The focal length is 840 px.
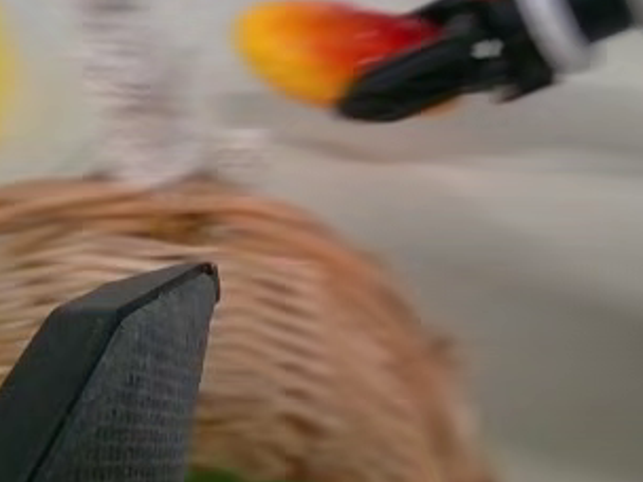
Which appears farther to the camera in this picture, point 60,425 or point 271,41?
point 271,41

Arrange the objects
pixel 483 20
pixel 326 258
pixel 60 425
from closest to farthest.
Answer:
1. pixel 60 425
2. pixel 326 258
3. pixel 483 20

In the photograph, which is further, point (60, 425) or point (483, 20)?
point (483, 20)

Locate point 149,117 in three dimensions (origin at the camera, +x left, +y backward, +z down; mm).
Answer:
(40, -203, -29)

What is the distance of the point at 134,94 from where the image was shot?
200 millimetres

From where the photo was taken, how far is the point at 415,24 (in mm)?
373

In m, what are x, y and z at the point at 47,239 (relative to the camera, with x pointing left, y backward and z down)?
(0.072, -0.232, 0.000)

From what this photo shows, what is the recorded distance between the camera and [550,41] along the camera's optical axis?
32.1cm

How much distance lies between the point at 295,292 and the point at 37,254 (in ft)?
0.253

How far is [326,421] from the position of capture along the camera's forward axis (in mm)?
226

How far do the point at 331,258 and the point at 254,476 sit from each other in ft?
0.287

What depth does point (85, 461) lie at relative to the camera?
70 mm

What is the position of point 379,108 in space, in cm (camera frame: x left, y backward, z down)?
(-2.6, -37.1, -5.9)

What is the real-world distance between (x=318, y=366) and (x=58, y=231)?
0.078m

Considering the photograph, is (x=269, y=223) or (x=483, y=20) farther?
(x=483, y=20)

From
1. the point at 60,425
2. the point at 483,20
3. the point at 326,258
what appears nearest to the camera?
the point at 60,425

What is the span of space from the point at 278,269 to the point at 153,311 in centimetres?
11.6

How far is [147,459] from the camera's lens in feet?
0.271

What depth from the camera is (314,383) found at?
0.726 ft

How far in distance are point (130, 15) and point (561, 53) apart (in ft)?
0.634

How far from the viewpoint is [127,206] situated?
21.7 cm

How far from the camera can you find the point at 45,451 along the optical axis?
6.5 centimetres

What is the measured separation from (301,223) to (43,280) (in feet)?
0.275
